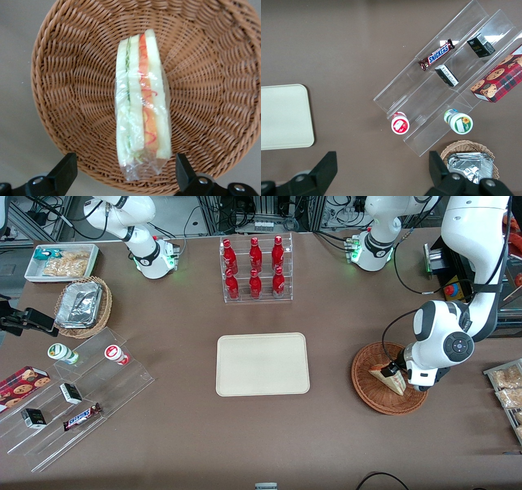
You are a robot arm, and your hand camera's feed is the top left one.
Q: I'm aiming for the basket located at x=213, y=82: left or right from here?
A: Going by the photo, right.
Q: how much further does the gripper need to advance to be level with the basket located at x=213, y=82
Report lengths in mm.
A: About 80 millimeters along the axis.
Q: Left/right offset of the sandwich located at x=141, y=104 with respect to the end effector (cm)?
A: Approximately 1.3 centimeters right.
